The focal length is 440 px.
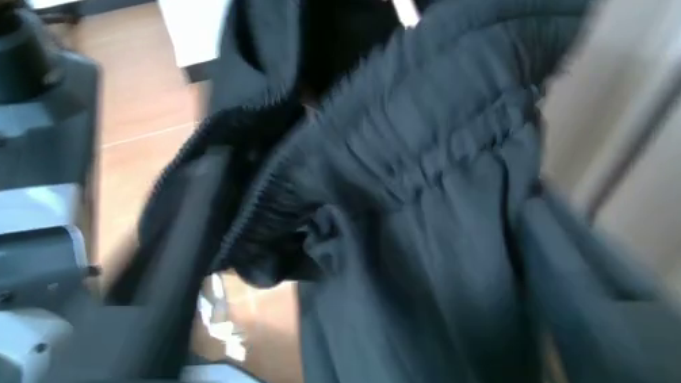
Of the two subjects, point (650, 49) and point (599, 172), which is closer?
point (650, 49)

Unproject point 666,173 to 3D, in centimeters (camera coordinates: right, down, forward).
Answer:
(54.4, -3.0, 73.4)

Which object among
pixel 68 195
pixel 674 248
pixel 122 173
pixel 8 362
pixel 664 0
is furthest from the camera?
pixel 122 173

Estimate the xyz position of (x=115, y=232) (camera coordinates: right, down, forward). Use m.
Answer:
(-0.745, 0.134, 1.410)

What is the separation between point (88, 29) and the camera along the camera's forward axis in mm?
2214

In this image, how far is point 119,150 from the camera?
5.425 ft

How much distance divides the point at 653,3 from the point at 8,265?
91.0 centimetres

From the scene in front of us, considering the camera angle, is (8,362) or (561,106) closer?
(8,362)

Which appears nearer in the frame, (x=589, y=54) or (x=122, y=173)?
(x=589, y=54)

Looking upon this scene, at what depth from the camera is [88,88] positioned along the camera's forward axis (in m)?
0.495

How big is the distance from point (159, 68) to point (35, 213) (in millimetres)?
1820

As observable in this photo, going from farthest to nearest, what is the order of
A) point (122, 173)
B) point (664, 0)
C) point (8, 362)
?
point (122, 173) > point (664, 0) > point (8, 362)

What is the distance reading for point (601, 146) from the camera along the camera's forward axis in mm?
835

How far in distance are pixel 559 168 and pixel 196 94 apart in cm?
147.0

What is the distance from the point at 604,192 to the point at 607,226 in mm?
68

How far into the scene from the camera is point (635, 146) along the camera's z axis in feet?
2.519

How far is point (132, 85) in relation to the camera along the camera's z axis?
1912mm

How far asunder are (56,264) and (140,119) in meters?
1.555

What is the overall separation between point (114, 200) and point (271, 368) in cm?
82.7

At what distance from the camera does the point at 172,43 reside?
211.6cm

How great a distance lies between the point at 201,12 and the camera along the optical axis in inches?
70.44

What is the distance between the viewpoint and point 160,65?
6.589 feet

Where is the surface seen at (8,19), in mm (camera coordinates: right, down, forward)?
(-332, -172, 416)
